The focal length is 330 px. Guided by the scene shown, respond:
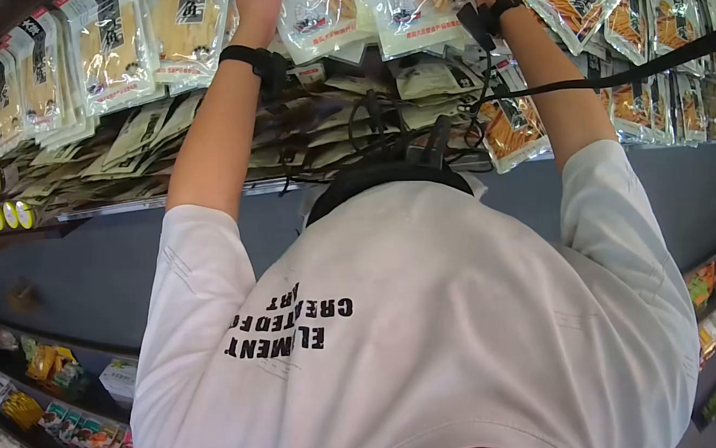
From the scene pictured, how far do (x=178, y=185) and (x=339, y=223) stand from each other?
0.17 m

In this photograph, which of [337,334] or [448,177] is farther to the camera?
[448,177]

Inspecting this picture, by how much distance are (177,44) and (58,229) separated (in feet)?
2.62

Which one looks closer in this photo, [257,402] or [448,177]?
[257,402]

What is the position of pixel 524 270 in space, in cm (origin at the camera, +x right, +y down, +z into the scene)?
(12.8, 3.6, 22.9)

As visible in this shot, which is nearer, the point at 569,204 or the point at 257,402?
the point at 257,402

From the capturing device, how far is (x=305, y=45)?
415 millimetres

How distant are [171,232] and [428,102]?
0.44 meters

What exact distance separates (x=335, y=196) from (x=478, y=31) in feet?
0.96

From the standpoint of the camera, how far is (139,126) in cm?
56.5

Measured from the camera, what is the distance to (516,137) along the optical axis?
64.0 cm

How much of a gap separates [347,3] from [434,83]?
0.21 meters

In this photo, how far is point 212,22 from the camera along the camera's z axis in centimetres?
42.9

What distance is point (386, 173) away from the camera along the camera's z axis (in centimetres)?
41.5

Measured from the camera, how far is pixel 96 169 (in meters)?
0.52

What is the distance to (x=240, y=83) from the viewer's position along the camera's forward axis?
0.33 m

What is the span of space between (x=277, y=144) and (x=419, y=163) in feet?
0.94

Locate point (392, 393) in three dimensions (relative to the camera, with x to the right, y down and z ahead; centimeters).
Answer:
(2.2, 9.5, 17.0)

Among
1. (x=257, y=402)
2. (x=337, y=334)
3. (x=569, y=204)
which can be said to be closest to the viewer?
(x=257, y=402)

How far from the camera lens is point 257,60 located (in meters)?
0.36

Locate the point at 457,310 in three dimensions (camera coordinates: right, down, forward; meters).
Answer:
(0.070, 0.060, 0.218)

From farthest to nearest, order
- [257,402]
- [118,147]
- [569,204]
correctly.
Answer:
[118,147], [569,204], [257,402]

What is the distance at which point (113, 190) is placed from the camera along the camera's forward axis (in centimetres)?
57.5
